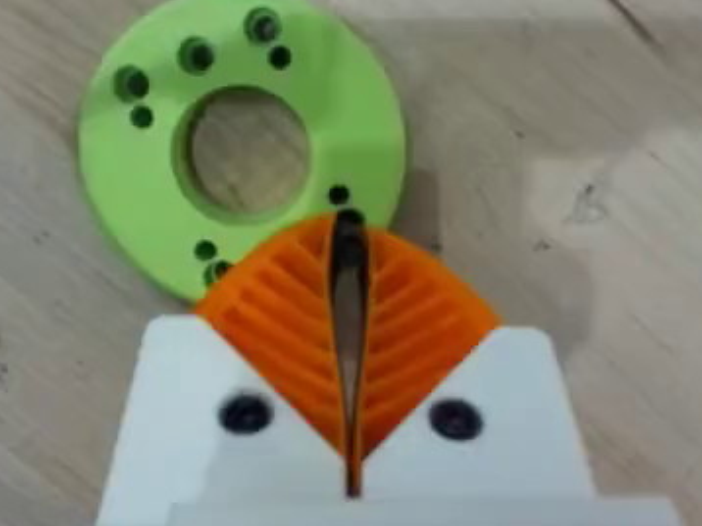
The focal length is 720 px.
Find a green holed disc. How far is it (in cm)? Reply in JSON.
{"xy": [228, 38], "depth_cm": 18.9}
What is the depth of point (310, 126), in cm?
19.3
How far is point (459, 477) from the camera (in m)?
0.117
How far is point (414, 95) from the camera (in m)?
0.211
